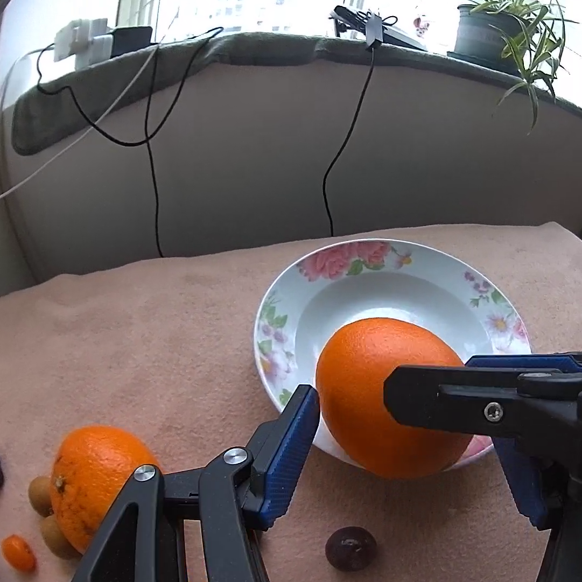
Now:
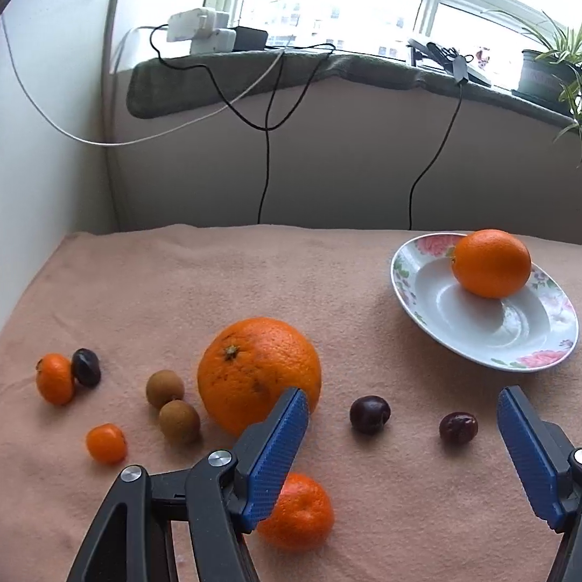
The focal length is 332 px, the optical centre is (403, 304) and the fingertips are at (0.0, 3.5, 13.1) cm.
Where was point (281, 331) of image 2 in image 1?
[102, 451]
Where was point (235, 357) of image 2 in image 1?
[63, 491]
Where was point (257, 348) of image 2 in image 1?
[78, 481]
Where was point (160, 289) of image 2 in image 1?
[39, 366]
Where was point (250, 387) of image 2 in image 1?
[81, 528]
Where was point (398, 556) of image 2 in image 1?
out of view
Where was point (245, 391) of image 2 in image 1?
[79, 532]
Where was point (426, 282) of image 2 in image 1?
[316, 323]
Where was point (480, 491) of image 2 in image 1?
out of view
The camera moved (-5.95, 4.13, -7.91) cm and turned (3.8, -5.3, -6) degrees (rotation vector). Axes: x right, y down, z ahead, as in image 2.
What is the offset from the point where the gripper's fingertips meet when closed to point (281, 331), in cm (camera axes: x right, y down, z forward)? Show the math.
Match in image 1: (102, 451)
Lens distortion: too large to triangulate
Depth ~ 17.1 cm
Right of the camera ~ -6.6 cm
Down from the camera ~ 1.4 cm
From the fingertips = (right, down, depth) - fingertips = (-6.6, 1.4, 17.1) - (0.0, 3.5, 13.1) = (-6.6, -2.1, 4.0) cm
If I closed now, would that point be between the fingertips? no
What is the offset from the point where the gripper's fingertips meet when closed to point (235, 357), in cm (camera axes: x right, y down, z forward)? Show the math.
Match in image 1: (63, 491)
Lens distortion: too large to triangulate
Depth ~ 15.1 cm
Right of the camera ~ -8.5 cm
Down from the camera ~ 2.7 cm
From the fingertips = (right, down, depth) - fingertips = (-8.5, 2.7, 15.1) - (0.0, 3.5, 13.1) = (-8.5, -0.8, 2.0) cm
If I closed now, would that point be between the fingertips? no
